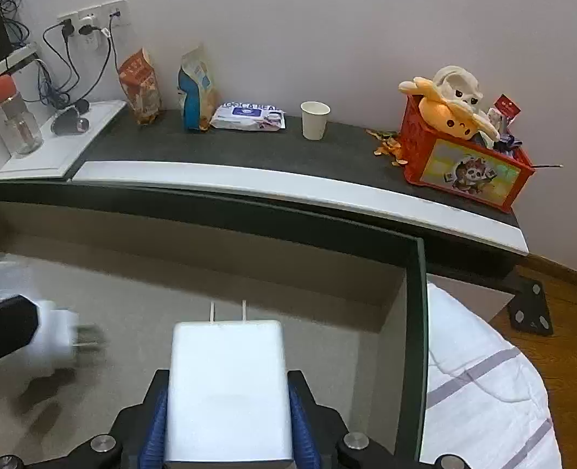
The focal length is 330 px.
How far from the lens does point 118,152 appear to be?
80.3 cm

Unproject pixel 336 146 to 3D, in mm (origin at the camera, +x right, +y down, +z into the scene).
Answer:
(132, -236, 870)

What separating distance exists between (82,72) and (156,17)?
1.047 feet

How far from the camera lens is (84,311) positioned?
6.35 inches

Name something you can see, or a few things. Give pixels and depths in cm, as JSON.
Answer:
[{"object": "paper cup", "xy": [314, 120], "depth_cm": 83.2}, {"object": "white power adapter", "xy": [227, 391], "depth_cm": 9.4}, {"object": "white striped quilt", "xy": [493, 412], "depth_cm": 14.4}, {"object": "dark shelf", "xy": [287, 152], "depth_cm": 82.7}, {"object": "wipes pack", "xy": [246, 115], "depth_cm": 88.7}]

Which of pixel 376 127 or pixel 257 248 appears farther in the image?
pixel 376 127

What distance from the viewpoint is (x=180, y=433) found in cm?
8.1

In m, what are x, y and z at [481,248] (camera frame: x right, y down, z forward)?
(0.482, 0.012, 0.733)

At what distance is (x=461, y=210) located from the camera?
0.76m

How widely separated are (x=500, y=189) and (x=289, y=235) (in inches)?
32.56

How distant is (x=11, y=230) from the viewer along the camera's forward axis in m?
0.18

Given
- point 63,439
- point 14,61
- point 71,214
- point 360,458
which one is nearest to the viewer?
point 360,458

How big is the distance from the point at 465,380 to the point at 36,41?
51.43 inches

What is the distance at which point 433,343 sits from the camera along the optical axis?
173mm

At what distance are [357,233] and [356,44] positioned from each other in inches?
33.07

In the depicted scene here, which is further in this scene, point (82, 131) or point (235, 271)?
point (82, 131)

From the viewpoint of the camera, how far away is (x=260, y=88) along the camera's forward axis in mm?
921

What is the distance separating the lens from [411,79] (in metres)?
0.83
